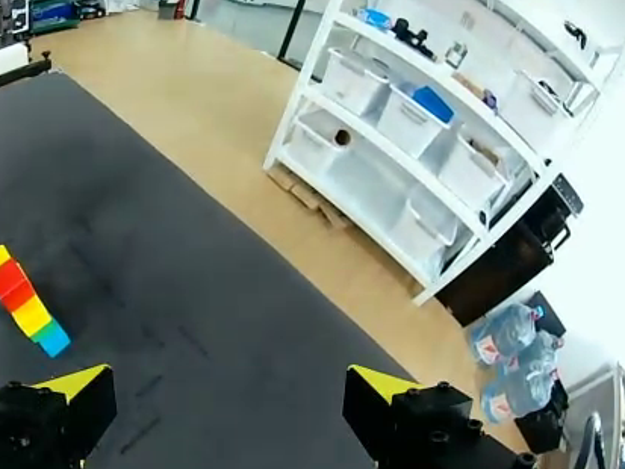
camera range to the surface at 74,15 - 6.7 ft
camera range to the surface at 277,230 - 4.9 ft
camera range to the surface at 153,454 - 0.8 ft
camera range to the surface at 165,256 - 1.2 ft
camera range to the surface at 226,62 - 8.3 ft
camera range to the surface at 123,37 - 7.4 ft
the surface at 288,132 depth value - 5.3 ft
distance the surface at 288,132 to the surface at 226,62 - 5.0 ft
